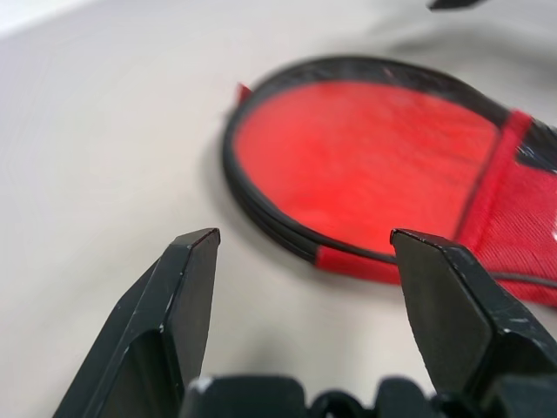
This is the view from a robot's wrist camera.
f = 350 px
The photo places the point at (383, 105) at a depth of 23.4 centimetres.
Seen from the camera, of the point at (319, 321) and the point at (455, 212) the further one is the point at (455, 212).
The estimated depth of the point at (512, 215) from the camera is 17.2 centimetres.
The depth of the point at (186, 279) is 7.1 centimetres.
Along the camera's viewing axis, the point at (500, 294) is 6.5 centimetres out.
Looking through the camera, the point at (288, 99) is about 23.4 centimetres away.
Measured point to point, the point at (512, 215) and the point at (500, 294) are 13.2 centimetres apart.
